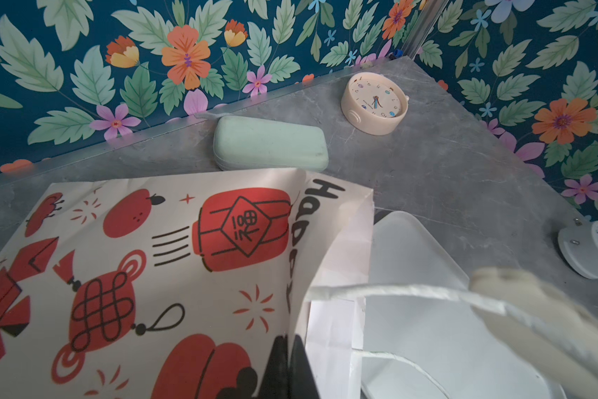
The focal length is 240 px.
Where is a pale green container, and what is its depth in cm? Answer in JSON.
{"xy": [255, 143], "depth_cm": 33.8}
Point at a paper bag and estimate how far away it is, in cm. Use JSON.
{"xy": [135, 301], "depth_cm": 16.1}
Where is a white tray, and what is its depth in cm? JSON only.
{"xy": [434, 331], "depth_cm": 30.9}
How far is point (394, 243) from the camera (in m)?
0.359
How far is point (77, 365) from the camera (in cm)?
15.2
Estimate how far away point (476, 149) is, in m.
0.503
